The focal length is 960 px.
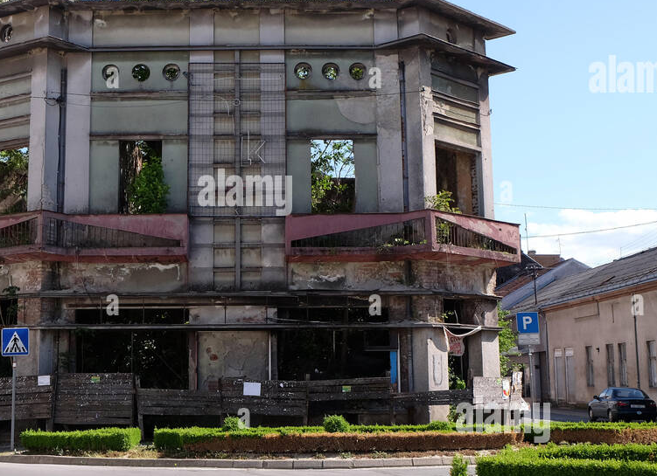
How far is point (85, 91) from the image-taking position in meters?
26.3

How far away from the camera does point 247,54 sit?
26.9 metres

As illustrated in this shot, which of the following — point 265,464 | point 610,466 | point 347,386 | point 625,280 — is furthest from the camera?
point 625,280

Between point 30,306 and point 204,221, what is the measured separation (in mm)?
5158

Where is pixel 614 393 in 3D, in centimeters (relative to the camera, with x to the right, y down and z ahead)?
(969, 530, 3378)

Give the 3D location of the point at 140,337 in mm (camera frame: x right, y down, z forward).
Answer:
(-5248, 2786, 26565)

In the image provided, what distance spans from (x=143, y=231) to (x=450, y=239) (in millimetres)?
8142

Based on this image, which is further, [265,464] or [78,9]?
[78,9]

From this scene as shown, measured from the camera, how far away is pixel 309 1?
27.0m

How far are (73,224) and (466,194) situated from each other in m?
11.7

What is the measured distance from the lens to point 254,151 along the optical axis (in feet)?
86.7

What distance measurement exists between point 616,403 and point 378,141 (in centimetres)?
1303

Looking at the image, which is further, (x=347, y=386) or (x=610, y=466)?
(x=347, y=386)

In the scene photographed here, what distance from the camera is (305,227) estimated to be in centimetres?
2542

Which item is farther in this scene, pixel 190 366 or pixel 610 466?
pixel 190 366

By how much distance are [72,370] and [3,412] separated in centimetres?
233

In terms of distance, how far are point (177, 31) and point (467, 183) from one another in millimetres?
9684

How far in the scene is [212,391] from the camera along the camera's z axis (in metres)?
23.0

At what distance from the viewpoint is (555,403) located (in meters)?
50.8

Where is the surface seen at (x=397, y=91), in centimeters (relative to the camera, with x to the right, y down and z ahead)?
(190, -408, 2693)

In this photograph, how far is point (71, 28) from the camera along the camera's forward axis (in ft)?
87.4

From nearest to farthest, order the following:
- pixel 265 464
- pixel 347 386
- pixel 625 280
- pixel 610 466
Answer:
1. pixel 610 466
2. pixel 265 464
3. pixel 347 386
4. pixel 625 280

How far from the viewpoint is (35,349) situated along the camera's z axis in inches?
964
